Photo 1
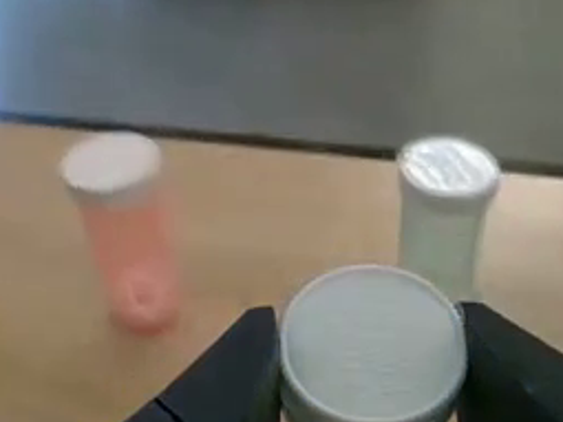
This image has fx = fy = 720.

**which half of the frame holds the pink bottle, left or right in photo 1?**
left

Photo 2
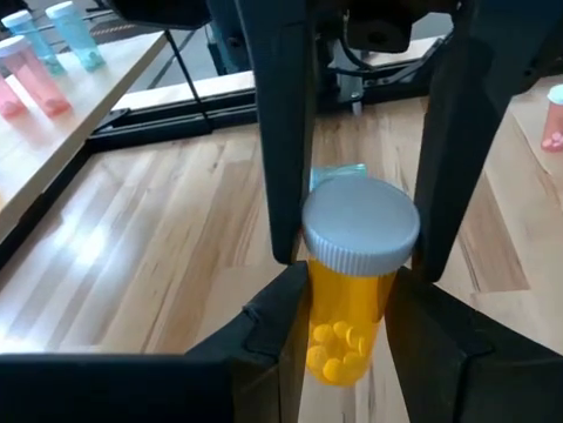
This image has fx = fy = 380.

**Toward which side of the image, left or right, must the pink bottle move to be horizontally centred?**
right

